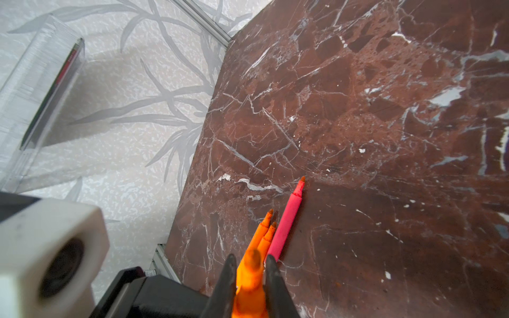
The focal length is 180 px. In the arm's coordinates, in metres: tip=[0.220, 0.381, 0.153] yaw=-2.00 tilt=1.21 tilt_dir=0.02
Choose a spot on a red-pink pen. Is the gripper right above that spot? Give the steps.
Red-pink pen: at (286, 222)
Where the gripper would land: (245, 262)
Offset right in the picture ≈ -0.066 m, after correcting for the viewing angle (in raw pixels, the point is right of the landing spot)
Offset up in the picture ≈ 0.048 m
Picture right, in the arm's axes = (cos(yaw), sin(yaw)) = (cos(-2.00), sin(-2.00)) = (-0.416, -0.909)
Picture up, in the arm's axes = (-sin(yaw), cos(yaw)) = (0.909, -0.416)
Move = offset right × picture right + offset up × picture up = -0.066 × (-0.416, -0.909) + 0.048 × (0.909, -0.416) = (0.071, 0.040) m
New position = tip + move = (0.220, 0.381) + (0.071, 0.040) = (0.291, 0.421) m
Length of the move = √(0.071² + 0.040²) = 0.081 m
Lined up (within 0.02 m)? 0.081 ≥ 0.02, so no
